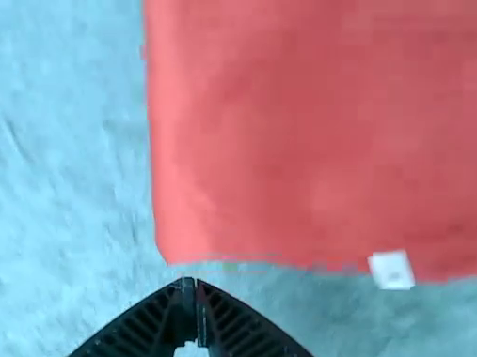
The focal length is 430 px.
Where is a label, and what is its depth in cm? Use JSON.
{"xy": [389, 270], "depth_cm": 20.8}
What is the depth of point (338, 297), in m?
0.221
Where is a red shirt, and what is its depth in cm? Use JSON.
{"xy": [325, 132], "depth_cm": 19.2}
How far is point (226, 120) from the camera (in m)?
0.188
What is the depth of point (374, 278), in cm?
21.6
